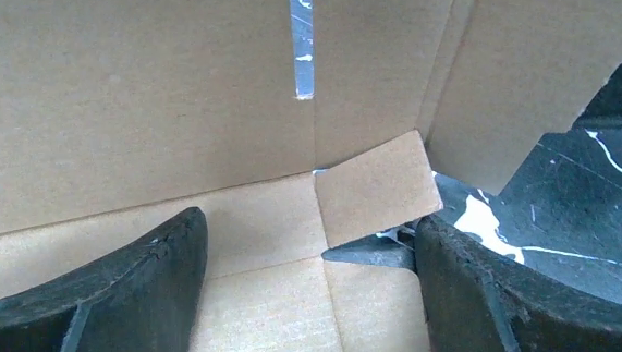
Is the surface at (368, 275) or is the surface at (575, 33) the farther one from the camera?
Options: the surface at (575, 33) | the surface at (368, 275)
the surface at (368, 275)
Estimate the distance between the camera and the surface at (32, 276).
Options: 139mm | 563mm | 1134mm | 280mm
139mm
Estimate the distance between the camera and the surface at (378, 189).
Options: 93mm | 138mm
138mm
